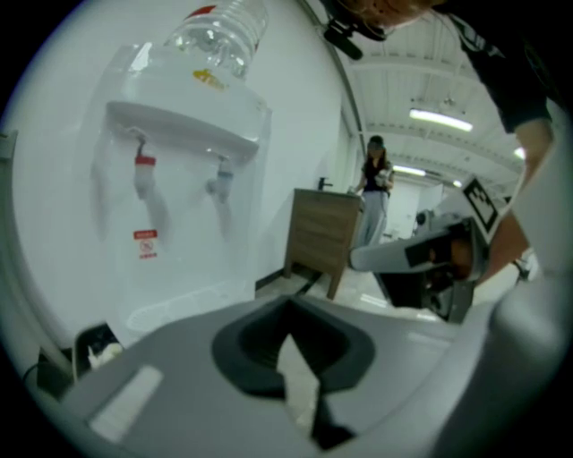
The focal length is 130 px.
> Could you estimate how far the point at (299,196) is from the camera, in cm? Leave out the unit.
91.8
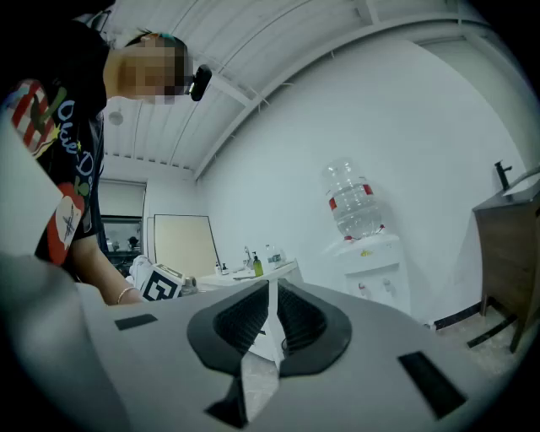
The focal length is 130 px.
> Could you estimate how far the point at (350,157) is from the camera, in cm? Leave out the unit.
75.6
